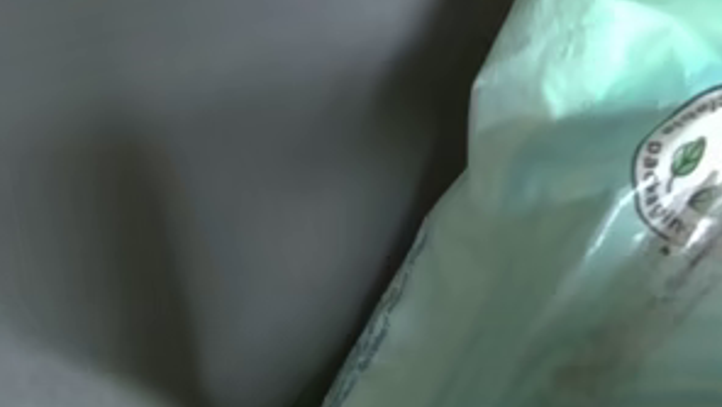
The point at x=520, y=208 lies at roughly 8.1 cm from the camera.
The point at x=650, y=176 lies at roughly 7.3 cm from the camera.
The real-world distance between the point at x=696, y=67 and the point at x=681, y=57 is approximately 0.2 cm.
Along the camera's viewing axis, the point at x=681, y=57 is 7.6 cm out.
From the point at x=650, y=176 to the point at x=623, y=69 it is 1.2 cm.
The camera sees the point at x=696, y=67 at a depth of 7.5 cm.
